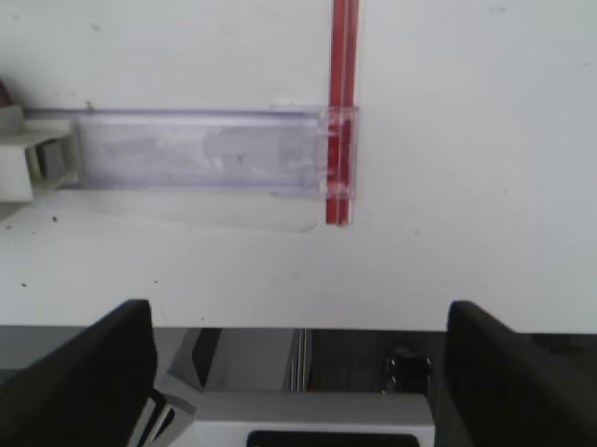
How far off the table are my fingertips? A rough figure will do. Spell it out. Nine centimetres.
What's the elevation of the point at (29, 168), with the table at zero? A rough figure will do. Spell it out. Four centimetres.
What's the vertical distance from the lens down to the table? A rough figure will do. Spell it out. Nineteen centimetres.
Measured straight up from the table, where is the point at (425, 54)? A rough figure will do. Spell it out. Zero centimetres.
